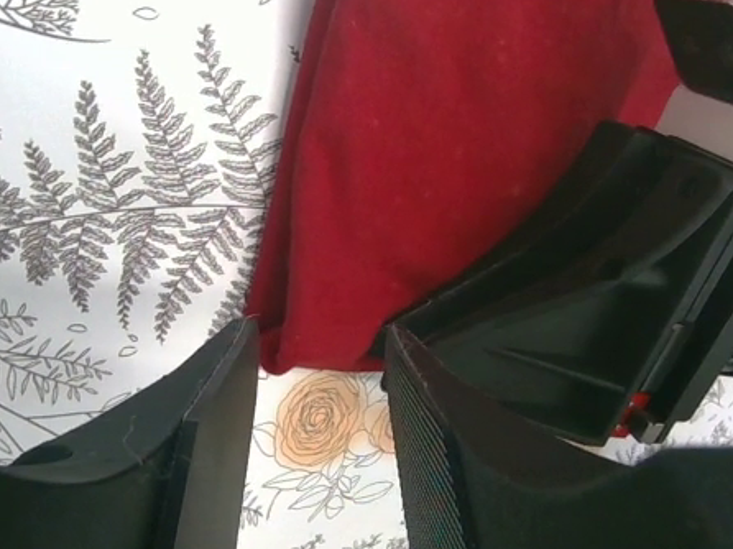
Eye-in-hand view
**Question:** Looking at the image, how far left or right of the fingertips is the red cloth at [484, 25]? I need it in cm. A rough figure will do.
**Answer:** right 5 cm

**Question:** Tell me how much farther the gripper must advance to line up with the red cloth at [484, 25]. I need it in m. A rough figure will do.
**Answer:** 0.12 m

